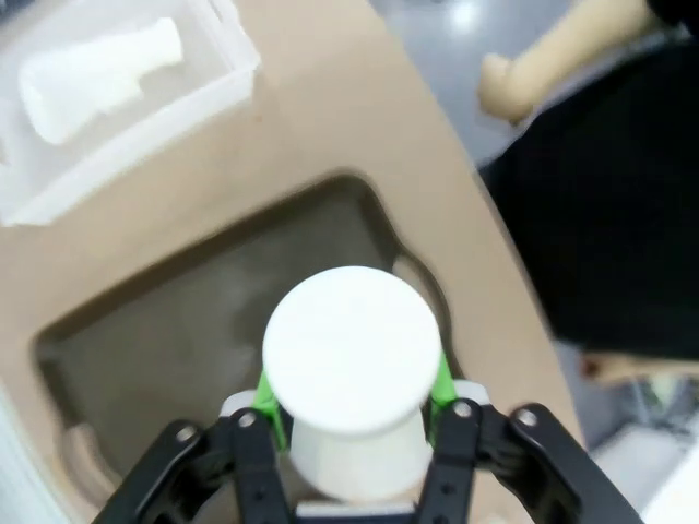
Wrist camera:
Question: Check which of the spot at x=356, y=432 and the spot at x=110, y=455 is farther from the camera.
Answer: The spot at x=110, y=455

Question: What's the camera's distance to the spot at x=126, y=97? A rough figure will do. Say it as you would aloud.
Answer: Thirty-five centimetres

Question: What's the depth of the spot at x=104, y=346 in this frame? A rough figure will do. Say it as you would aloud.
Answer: Thirty-three centimetres

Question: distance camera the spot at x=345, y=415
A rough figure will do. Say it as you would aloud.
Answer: Ten centimetres

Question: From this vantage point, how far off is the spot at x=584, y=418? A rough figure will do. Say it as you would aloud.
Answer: One hundred thirty centimetres

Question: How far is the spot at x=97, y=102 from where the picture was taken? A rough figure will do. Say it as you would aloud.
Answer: Thirty-two centimetres

